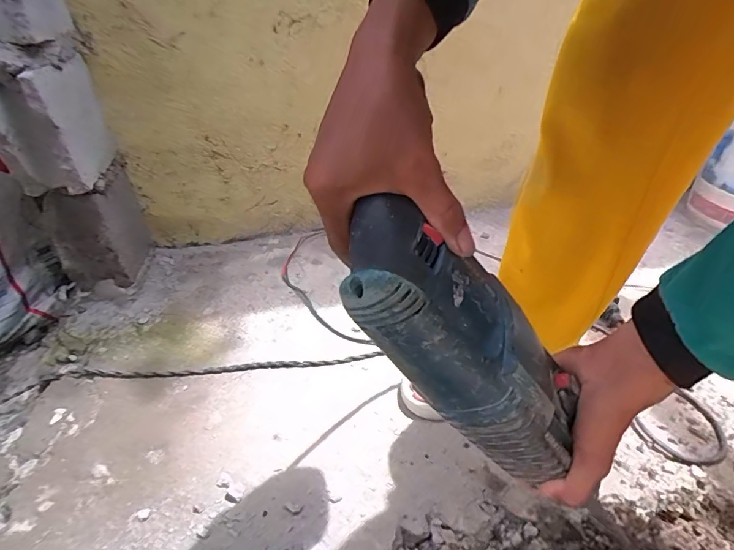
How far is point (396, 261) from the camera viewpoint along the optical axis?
0.25 metres

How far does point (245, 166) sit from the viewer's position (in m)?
0.99

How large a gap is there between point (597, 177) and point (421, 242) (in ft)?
0.94

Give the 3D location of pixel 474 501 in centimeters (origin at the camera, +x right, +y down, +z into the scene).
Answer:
(13.4, 28.2, 55.5)

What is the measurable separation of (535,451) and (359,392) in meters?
0.41

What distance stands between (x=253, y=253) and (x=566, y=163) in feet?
2.51

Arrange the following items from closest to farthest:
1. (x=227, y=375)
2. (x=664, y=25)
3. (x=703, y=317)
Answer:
(x=703, y=317) → (x=664, y=25) → (x=227, y=375)

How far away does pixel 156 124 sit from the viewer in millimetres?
888

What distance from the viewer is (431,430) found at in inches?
25.15

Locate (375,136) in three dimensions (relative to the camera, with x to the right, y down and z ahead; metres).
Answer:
(0.005, -0.076, 0.245)

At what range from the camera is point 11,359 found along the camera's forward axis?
92.8 centimetres

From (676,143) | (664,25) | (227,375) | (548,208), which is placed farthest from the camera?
(227,375)

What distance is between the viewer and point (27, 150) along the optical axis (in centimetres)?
70.4

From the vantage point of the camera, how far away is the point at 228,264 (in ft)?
3.35

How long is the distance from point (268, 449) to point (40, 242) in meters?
0.81

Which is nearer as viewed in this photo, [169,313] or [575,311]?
[575,311]

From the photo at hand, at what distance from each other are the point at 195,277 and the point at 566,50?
2.668 feet

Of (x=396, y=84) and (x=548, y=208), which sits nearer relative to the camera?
(x=396, y=84)

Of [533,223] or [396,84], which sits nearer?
[396,84]

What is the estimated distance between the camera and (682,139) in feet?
1.37

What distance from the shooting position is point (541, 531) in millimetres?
542

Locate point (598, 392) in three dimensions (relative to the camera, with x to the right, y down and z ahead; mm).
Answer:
(171, 87, 330)

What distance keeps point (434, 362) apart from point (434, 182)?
4.14 inches
